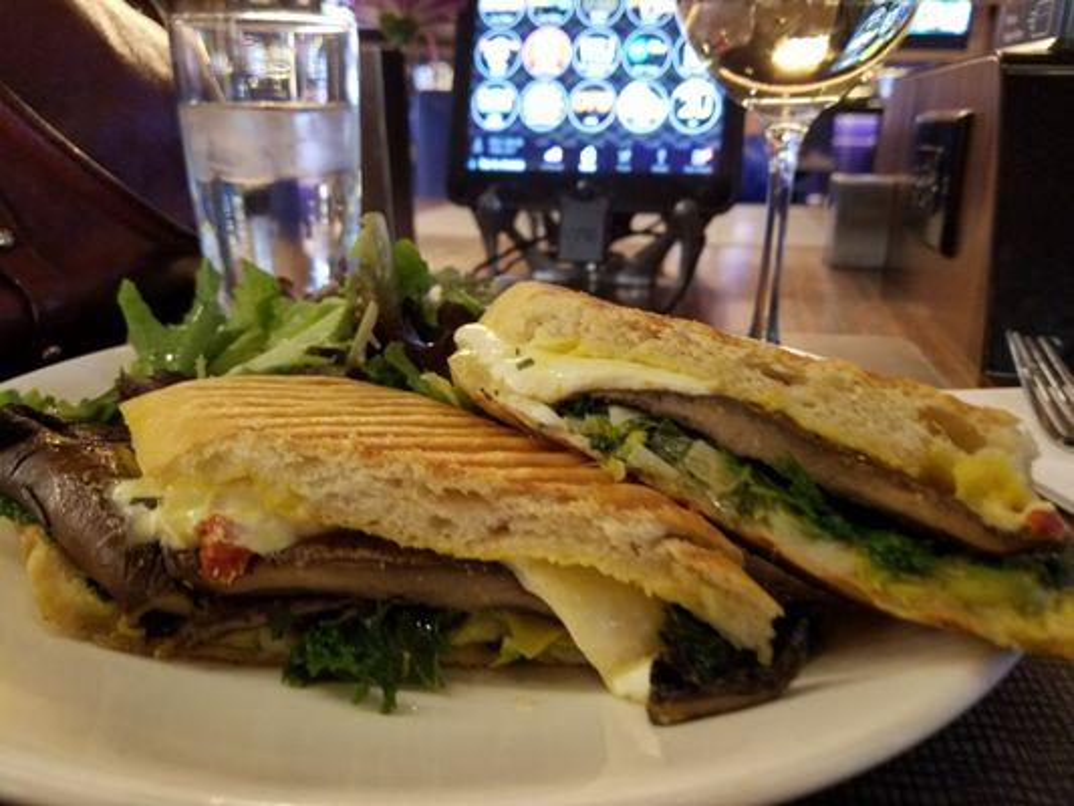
Please give distance of the bread crust near (444, 486) from the melted mozzarella cheese near (563, 369). Answer in millimeters.
Answer: About 52 mm.
The bread crust near (444, 486) vs the melted mozzarella cheese near (563, 369), which is nearer the lens?
Answer: The bread crust.
Length of the portabella mushroom slice near (823, 464) (longest side) (millimeters)?
Answer: About 89 mm.
What distance is the portabella mushroom slice near (823, 464) from the camera at (millimeters)?
Answer: About 273 mm.
